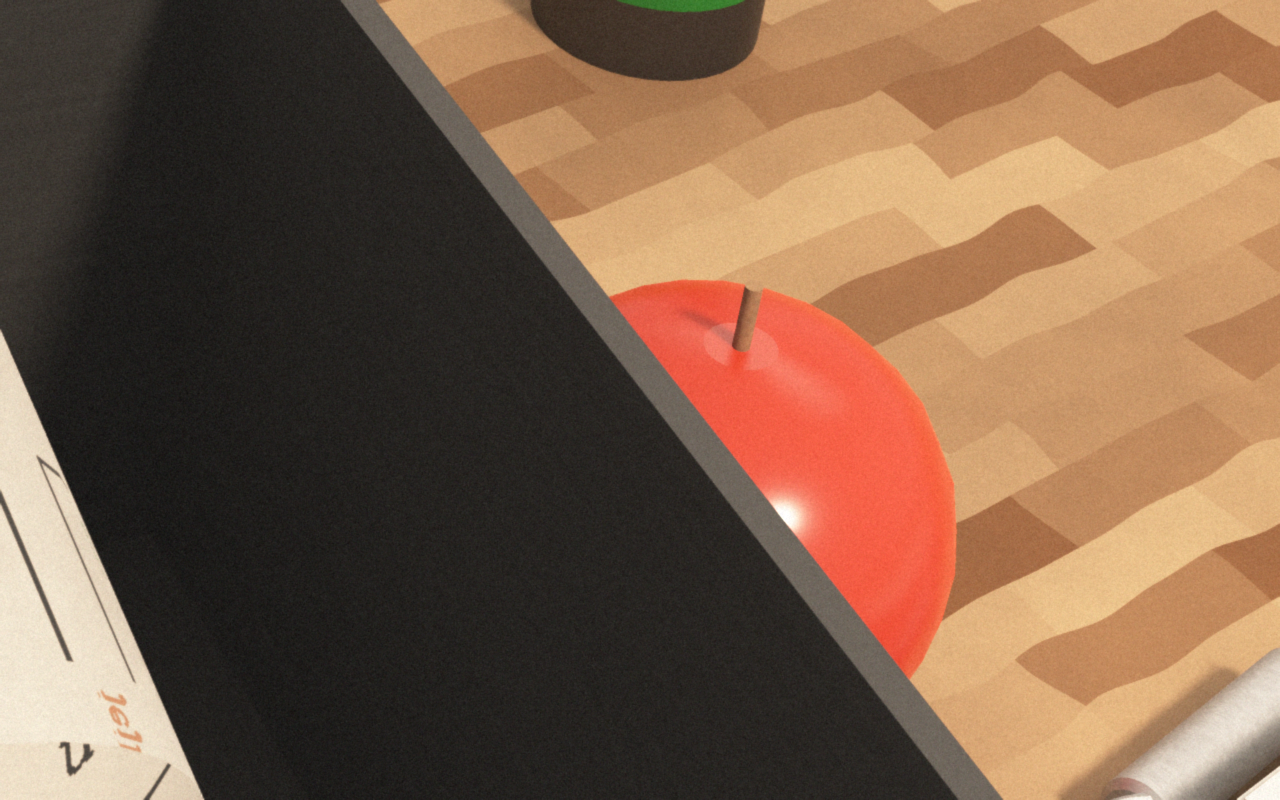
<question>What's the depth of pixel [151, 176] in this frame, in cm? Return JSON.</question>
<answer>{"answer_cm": 47.9}</answer>
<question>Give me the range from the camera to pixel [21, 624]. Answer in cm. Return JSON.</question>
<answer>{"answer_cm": 28.7}</answer>
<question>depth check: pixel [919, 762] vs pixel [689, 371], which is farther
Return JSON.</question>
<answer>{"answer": "pixel [689, 371]"}</answer>
